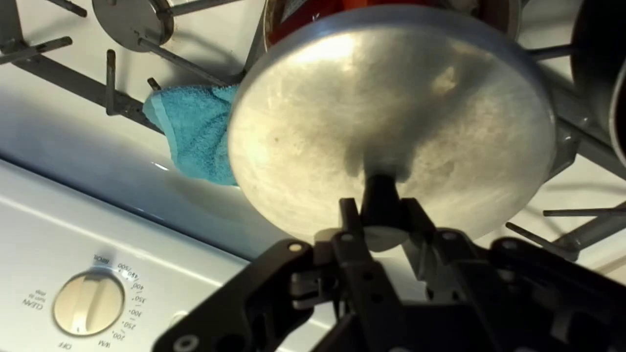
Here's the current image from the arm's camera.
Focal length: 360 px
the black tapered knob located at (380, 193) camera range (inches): 6.2
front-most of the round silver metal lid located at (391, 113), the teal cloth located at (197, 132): round silver metal lid
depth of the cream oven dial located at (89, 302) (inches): 11.9
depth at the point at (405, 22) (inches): 4.8
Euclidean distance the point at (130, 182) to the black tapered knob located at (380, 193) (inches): 14.2
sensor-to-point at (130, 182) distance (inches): 16.6
